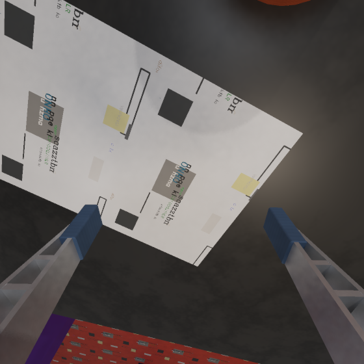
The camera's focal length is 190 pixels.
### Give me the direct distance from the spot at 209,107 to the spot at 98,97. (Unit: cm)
10.8 cm.

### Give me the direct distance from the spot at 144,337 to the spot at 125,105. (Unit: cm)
215.3 cm.

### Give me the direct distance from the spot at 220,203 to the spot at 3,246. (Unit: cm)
34.6 cm.

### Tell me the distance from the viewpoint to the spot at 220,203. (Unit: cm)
21.9 cm.

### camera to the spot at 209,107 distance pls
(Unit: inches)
6.9 in.

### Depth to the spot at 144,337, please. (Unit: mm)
1713 mm.

